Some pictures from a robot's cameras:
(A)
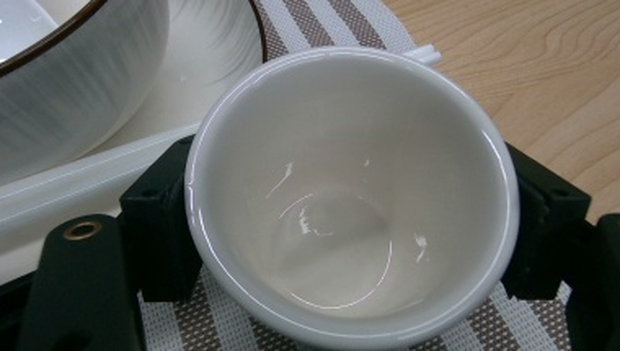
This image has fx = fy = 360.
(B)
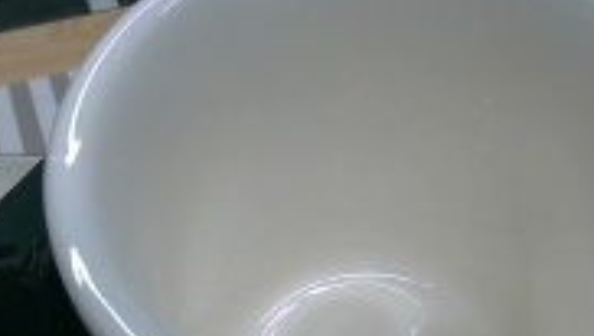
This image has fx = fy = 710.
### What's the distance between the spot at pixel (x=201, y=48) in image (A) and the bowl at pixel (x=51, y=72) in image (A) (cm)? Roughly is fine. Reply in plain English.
Straight-line distance, the spot at pixel (x=201, y=48) in image (A) to the bowl at pixel (x=51, y=72) in image (A): 9 cm.

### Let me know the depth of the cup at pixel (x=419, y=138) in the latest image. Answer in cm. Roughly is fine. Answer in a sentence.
The image puts the cup at pixel (x=419, y=138) in the latest image at a depth of 12 cm.

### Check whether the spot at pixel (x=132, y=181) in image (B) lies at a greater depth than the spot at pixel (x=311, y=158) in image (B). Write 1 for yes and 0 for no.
0

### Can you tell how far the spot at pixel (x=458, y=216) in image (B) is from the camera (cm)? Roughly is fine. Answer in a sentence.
The z-distance from the camera to the spot at pixel (x=458, y=216) in image (B) is 12 cm.

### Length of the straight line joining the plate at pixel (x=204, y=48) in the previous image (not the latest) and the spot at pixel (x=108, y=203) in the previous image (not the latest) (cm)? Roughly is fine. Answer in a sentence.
From the plate at pixel (x=204, y=48) in the previous image (not the latest) to the spot at pixel (x=108, y=203) in the previous image (not the latest) it is 9 cm.

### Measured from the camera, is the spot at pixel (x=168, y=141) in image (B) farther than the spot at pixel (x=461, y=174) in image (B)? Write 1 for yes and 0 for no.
0

